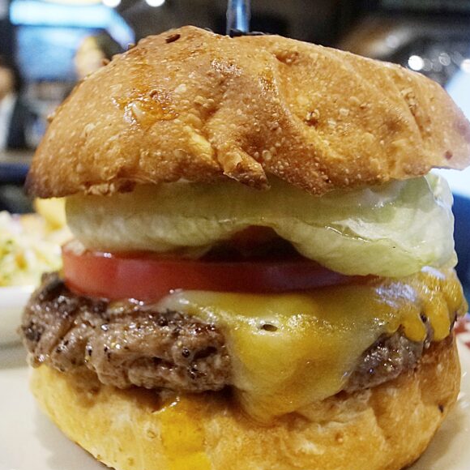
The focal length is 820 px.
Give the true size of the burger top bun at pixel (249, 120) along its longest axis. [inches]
3.9
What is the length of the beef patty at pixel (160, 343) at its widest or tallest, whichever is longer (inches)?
4.0
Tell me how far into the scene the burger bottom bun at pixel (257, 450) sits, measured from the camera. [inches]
8.2
